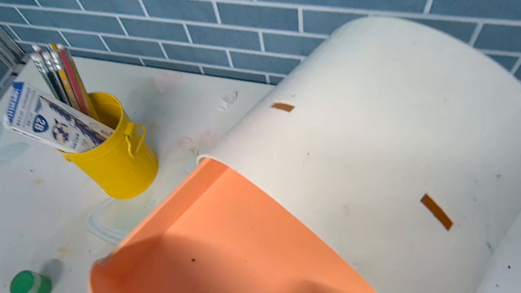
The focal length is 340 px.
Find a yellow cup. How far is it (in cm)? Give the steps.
Pixel: (119, 163)
Edges: (89, 175), (133, 123)
Size in the image = sqrt((133 - 89)^2 + (175 - 123)^2) = 68 px
True size: about 8.9 cm
Distance from the camera = focal length * true size / size in the image = 340 * 8.9 / 68 = 44.5 cm
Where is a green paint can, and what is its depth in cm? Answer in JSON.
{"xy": [30, 285], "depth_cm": 42.7}
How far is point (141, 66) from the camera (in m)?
0.624
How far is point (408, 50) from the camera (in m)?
0.228
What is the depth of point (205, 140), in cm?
53.5
